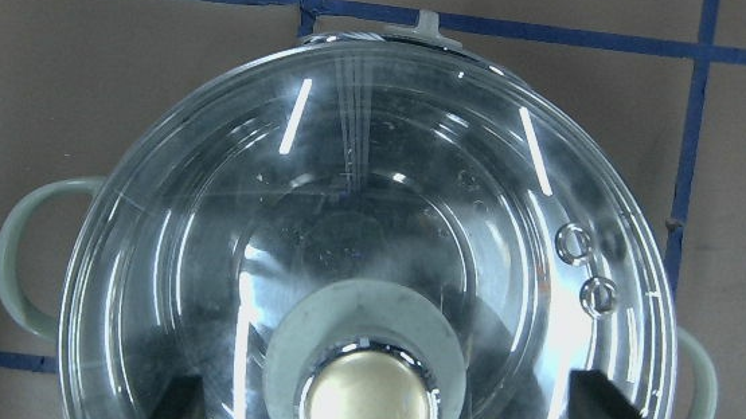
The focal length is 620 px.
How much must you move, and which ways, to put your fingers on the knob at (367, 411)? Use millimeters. Left by 3 mm, down by 19 mm, forward by 26 mm.
